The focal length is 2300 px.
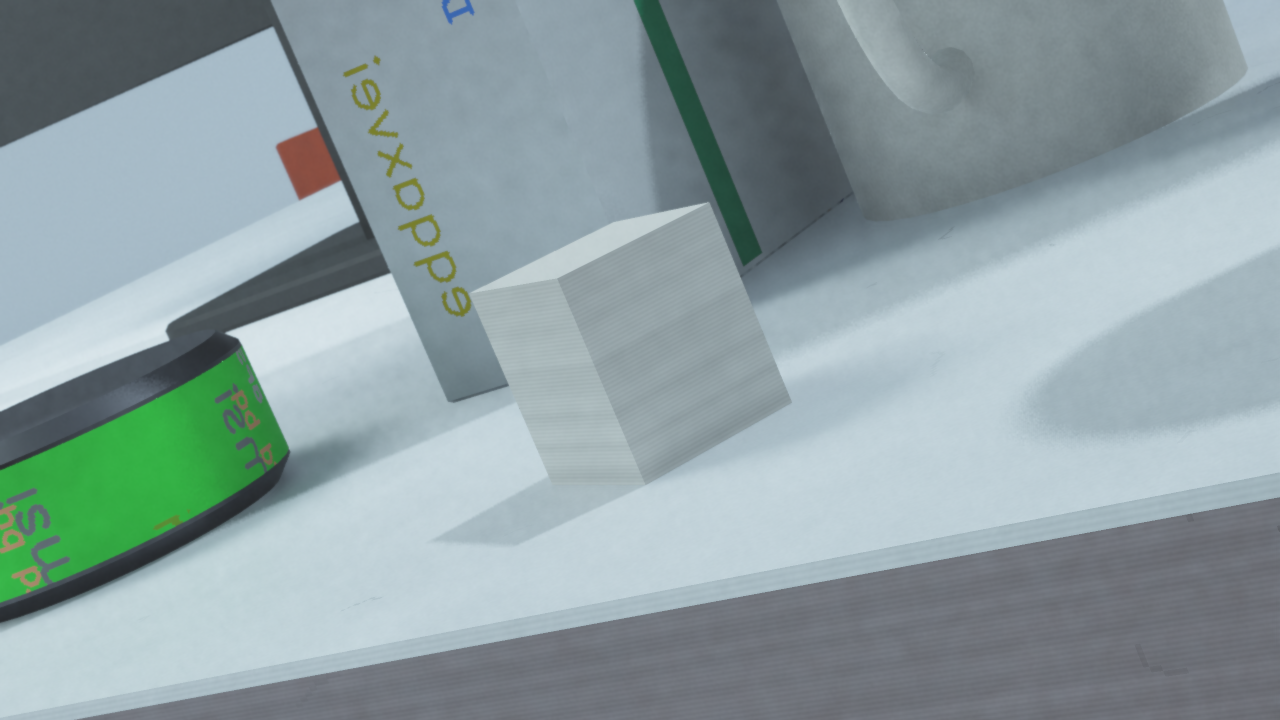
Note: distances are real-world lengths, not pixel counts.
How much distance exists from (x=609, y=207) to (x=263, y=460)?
0.092 meters

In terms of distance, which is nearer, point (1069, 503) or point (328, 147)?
point (1069, 503)

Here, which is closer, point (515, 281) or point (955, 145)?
point (515, 281)

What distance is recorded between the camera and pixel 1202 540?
0.247 m

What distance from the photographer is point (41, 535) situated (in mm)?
460

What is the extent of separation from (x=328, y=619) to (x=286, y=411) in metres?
0.256

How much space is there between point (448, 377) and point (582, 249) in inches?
5.43

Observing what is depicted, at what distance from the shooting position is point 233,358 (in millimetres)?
490

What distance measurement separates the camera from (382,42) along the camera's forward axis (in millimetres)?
481

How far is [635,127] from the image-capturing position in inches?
19.23

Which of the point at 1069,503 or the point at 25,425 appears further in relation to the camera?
the point at 25,425

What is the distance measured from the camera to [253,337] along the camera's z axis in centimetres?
83.4

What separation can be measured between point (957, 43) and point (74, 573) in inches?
8.25

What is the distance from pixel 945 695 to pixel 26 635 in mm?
234

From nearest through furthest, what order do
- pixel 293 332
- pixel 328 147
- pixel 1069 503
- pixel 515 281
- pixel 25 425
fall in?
pixel 1069 503 → pixel 515 281 → pixel 25 425 → pixel 293 332 → pixel 328 147

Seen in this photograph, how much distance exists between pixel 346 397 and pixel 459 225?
110mm

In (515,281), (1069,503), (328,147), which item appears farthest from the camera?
(328,147)

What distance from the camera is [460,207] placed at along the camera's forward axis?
486mm

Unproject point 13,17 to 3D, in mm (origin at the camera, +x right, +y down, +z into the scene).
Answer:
(-270, -148, 990)

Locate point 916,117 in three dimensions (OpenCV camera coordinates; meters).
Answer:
(0.058, -0.051, 0.483)

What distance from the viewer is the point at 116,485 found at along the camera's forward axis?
1.515 ft

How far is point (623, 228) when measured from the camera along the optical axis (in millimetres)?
376

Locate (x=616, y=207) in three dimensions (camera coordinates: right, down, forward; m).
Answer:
(-0.005, -0.032, 0.475)
